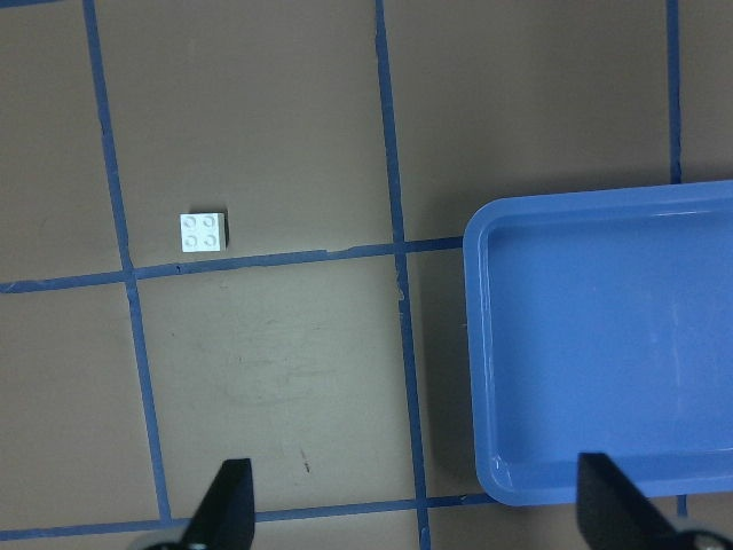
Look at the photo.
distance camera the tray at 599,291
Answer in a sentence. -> In camera coordinates, the tray at 599,291 has a depth of 46.3 cm.
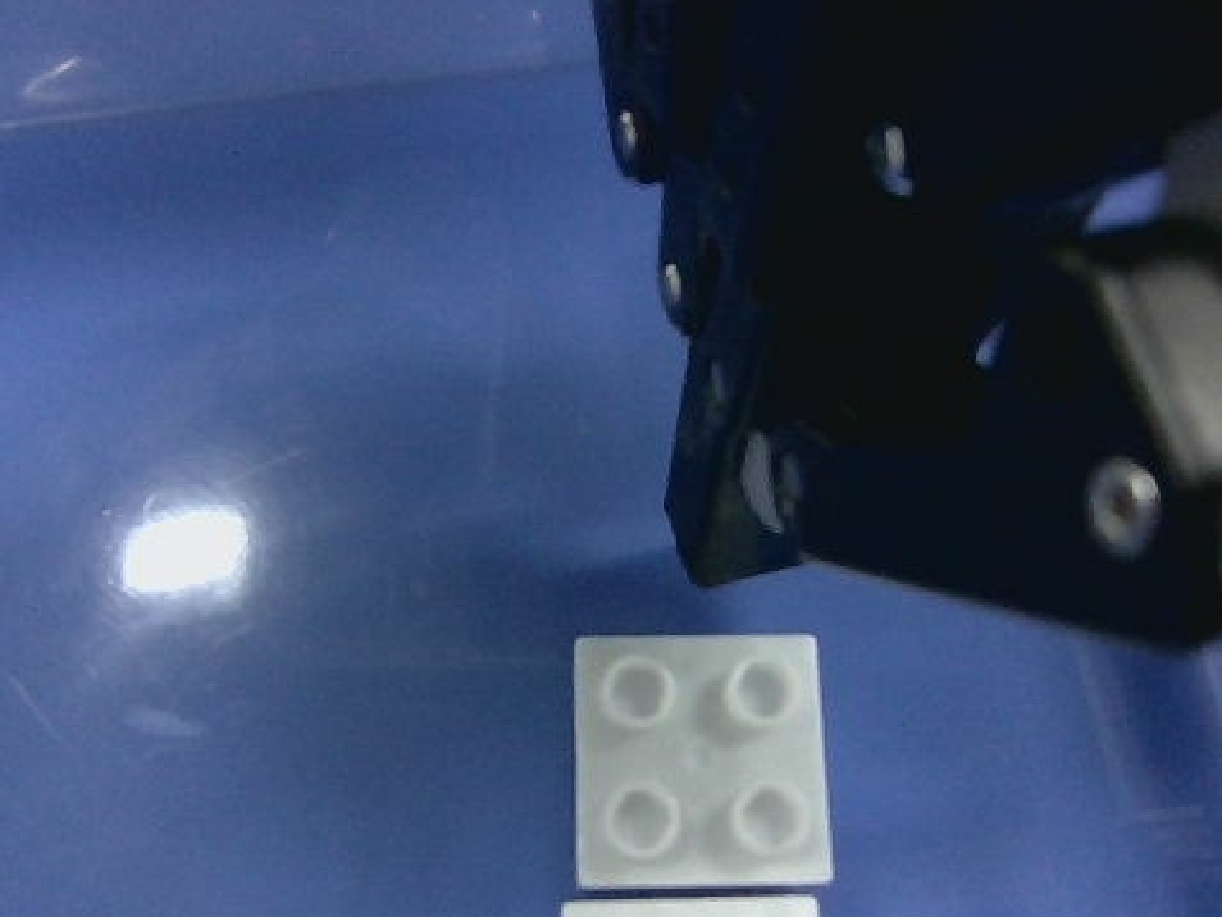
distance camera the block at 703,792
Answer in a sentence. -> In camera coordinates, the block at 703,792 has a depth of 15.4 cm.
